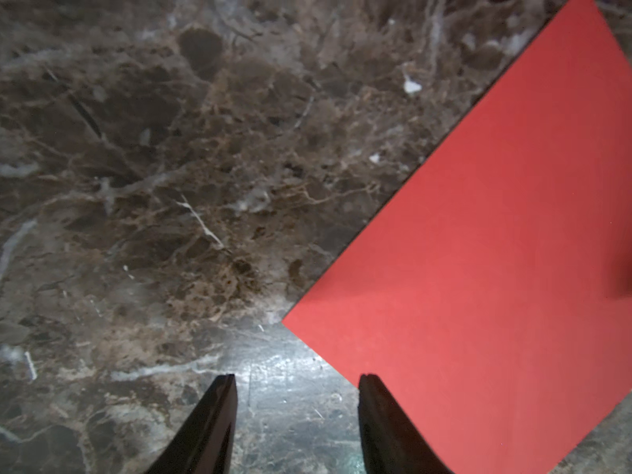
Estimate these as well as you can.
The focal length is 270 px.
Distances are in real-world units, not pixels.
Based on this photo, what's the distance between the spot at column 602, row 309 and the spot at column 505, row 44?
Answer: ~14.2 cm.
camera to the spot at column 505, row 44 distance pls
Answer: ~11.9 cm.
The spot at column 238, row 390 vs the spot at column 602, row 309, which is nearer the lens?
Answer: The spot at column 238, row 390.
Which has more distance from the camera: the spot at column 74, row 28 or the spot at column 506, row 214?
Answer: The spot at column 506, row 214.
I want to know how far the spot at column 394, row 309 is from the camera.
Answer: ~13.1 cm.
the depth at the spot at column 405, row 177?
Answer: ~12.1 cm.
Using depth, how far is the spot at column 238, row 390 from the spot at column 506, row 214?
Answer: ~15.0 cm.
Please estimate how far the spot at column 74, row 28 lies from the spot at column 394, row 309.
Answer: ~16.5 cm.
